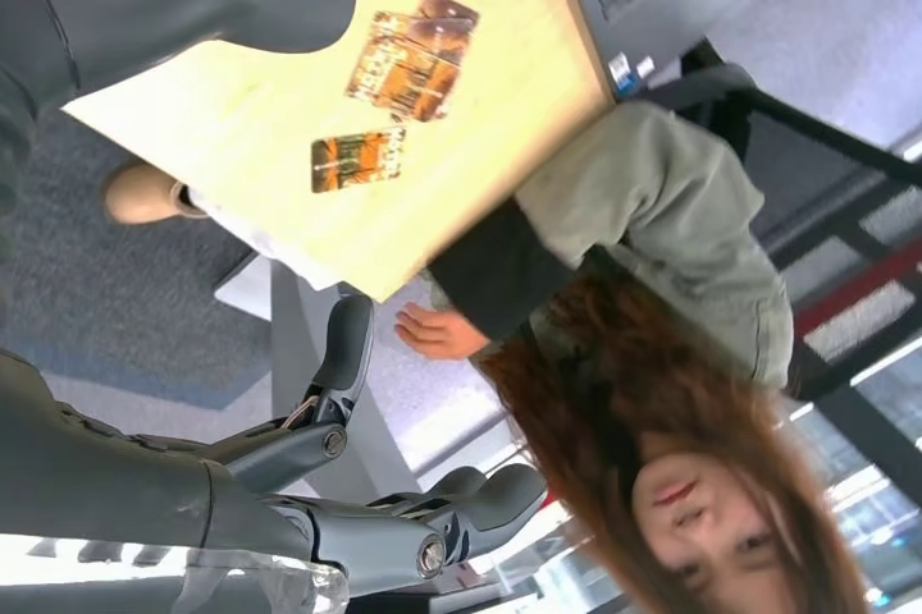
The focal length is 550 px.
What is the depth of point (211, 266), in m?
1.45
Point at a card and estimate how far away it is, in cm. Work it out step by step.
Position in the image: (356, 159)
Edges: (311, 167), (401, 153)
Size in the image = sqrt((401 - 311)^2 + (167 - 153)^2) = 91 px
Actual size ≈ 8.2 cm
Distance from the camera = focal length * actual size / size in the image = 550 * 8.2 / 91 = 49.6 cm
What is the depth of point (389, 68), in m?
0.42
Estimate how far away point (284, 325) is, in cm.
138.7
